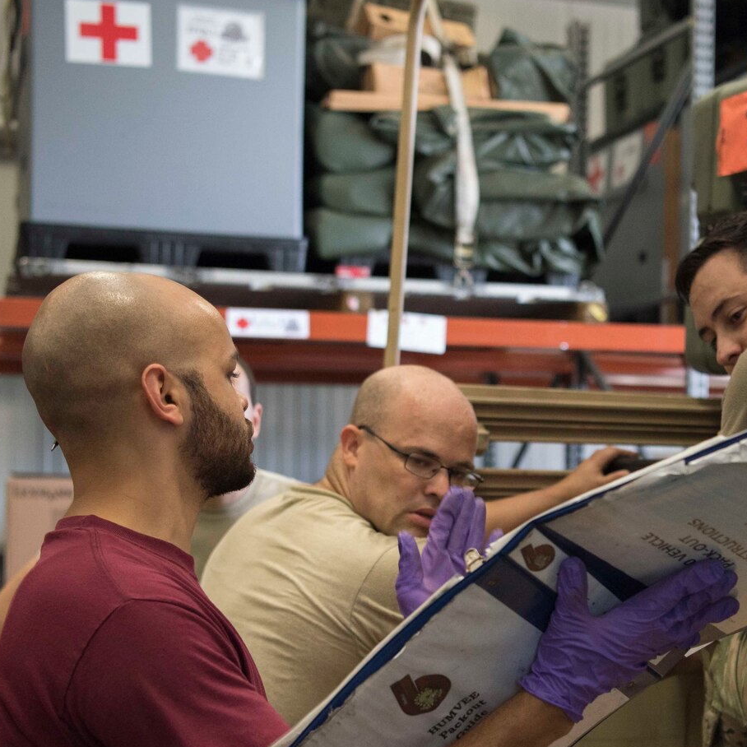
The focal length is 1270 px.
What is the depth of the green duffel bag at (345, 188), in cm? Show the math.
Endpoints: (307, 190), (394, 190)
Physical size: about 34.4 cm
Size in pixels = 394 - 307 = 87 px
Depth = focal length * physical size / size in pixels = 1270 * 34.4 / 87 = 502.2 cm
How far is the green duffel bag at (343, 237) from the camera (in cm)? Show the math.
Endpoints: (306, 229), (390, 242)
Physical size: about 33.9 cm
Size in pixels = sqrt((390 - 306)^2 + (242 - 229)^2) = 85 px
Depth = focal length * physical size / size in pixels = 1270 * 33.9 / 85 = 506.5 cm
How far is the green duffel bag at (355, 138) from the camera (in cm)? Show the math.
Endpoints: (306, 146), (394, 146)
Physical size: about 34.9 cm
Size in pixels = 394 - 306 = 88 px
Depth = focal length * physical size / size in pixels = 1270 * 34.9 / 88 = 503.7 cm
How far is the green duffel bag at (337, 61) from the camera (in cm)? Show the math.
Endpoints: (319, 22), (319, 101)
Physical size: about 31.5 cm
Size in pixels = 101 - 22 = 79 px
Depth = focal length * physical size / size in pixels = 1270 * 31.5 / 79 = 506.4 cm
